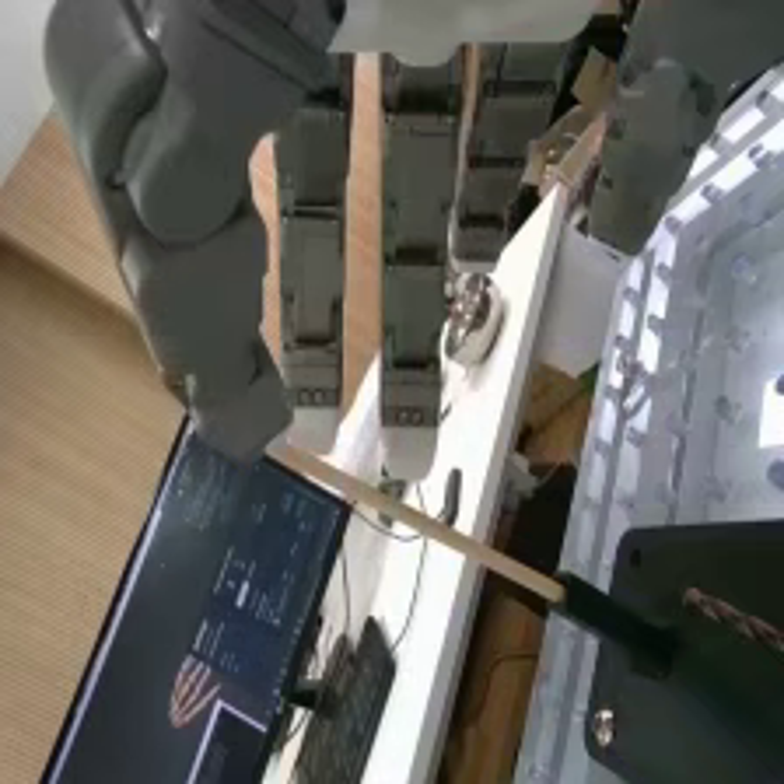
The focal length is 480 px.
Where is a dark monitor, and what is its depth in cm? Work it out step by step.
Location: (208, 631)
Endpoints: (113, 602), (294, 675)
Apparent span = √((294 - 113)² + (675 - 602)²) = 195 px
Actual span ≈ 31.7 cm
Distance from the camera = focal length · actual span / apparent span = 480 · 31.7 / 195 = 78.0 cm
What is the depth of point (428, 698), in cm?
49.1
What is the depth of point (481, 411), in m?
0.644
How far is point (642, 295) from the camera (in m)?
0.270
